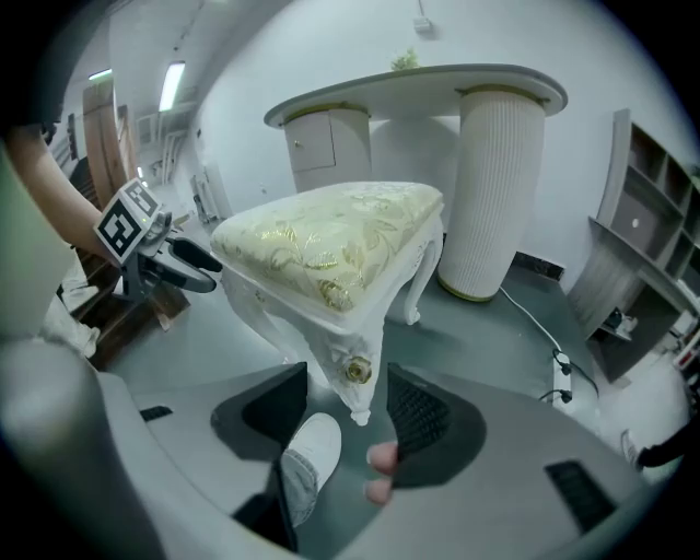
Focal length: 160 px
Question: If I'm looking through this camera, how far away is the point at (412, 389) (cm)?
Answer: ~7.3 cm

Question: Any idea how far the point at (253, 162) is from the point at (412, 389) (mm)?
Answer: ~2145 mm

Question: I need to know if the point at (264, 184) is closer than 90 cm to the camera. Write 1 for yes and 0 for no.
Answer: 0

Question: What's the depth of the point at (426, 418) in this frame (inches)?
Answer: ~2.5 in

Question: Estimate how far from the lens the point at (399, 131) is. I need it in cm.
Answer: ~37.8 cm

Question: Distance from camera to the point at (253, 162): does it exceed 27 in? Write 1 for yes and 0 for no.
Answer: 1

